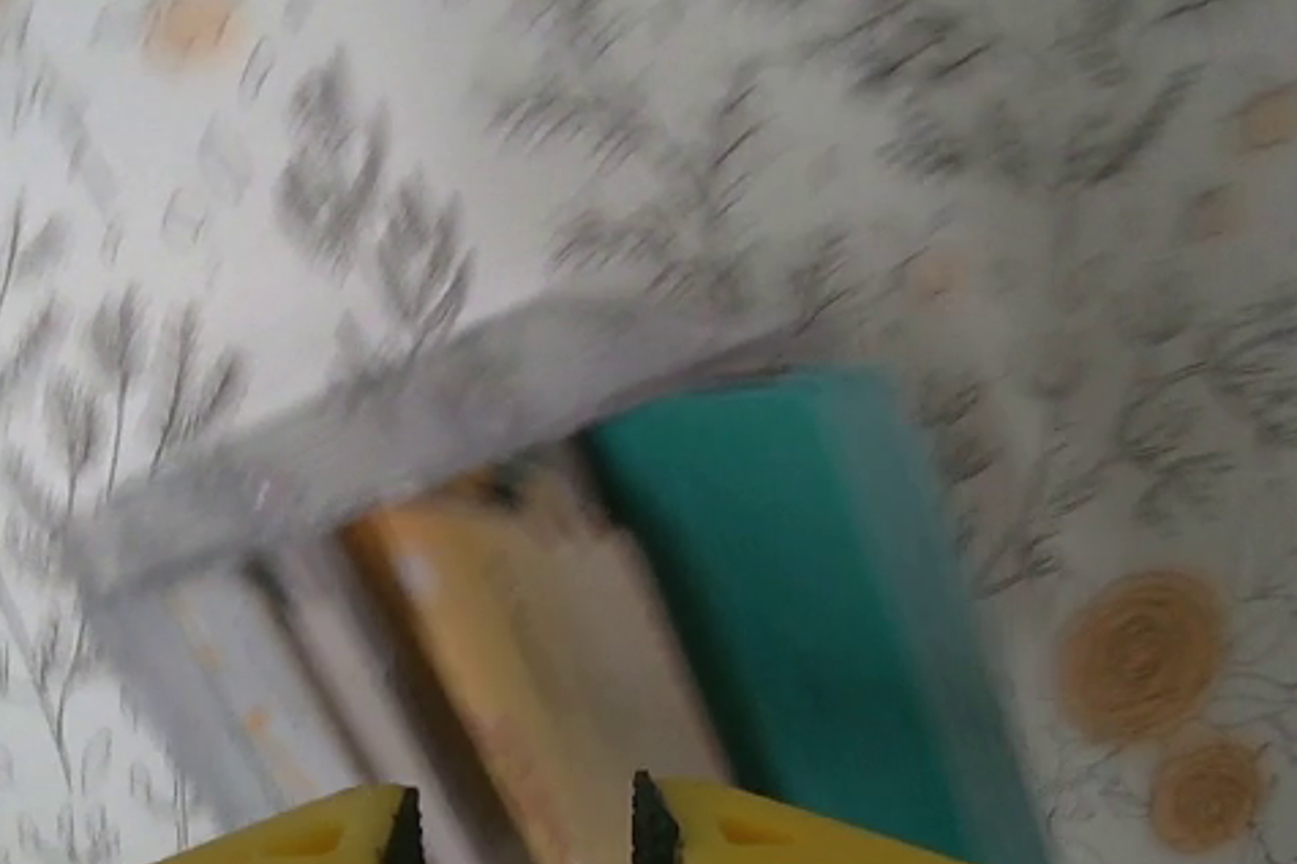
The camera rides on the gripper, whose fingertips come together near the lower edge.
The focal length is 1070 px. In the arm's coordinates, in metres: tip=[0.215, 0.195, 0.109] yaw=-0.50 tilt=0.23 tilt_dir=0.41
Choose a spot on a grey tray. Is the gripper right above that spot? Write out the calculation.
Grey tray: pixel (429, 421)
Where the gripper would land: (476, 619)
Gap right in the image ≈ -0.003 m
Gap up in the image ≈ 0.016 m
Image right, in the arm's axes = (cos(yaw), sin(yaw)) = (cos(-0.50), sin(-0.50)) = (0.878, -0.479)
Image up, in the arm's axes = (-sin(yaw), cos(yaw)) = (0.479, 0.878)
Move = gap right × image right + gap up × image up = -0.003 × (0.878, -0.479) + 0.016 × (0.479, 0.878) = (0.005, 0.015) m
New position = tip + move = (0.215, 0.195) + (0.005, 0.015) = (0.220, 0.210) m
Length of the move = √(0.005² + 0.015²) = 0.016 m
Lined up (within 0.02 m)? 0.016 < 0.02, so yes
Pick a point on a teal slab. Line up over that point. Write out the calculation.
Teal slab: pixel (810, 592)
Where the gripper would land: (476, 619)
Gap right in the image ≈ 0.040 m
Gap up in the image ≈ 0.005 m
Image right, in the arm's axes = (cos(yaw), sin(yaw)) = (cos(-0.50), sin(-0.50)) = (0.878, -0.479)
Image up, in the arm's axes = (-sin(yaw), cos(yaw)) = (0.479, 0.878)
Move = gap right × image right + gap up × image up = 0.040 × (0.878, -0.479) + 0.005 × (0.479, 0.878) = (0.038, -0.015) m
New position = tip + move = (0.215, 0.195) + (0.038, -0.015) = (0.253, 0.180) m
Length of the move = √(0.038² + (-0.015)²) = 0.041 m
Lined up already (within 0.02 m)? 0.041 ≥ 0.02, so no
